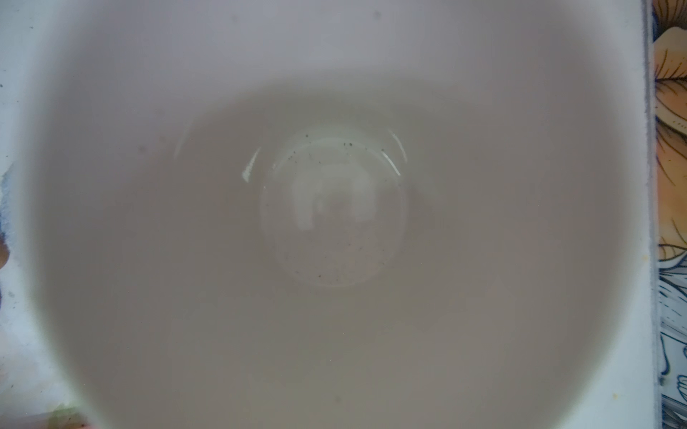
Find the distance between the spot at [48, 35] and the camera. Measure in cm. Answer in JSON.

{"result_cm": 4.9}

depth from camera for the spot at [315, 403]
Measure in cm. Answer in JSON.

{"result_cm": 6.6}

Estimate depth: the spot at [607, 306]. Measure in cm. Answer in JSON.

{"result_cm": 5.0}

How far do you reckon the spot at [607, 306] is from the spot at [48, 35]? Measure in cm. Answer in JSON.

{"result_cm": 12.5}

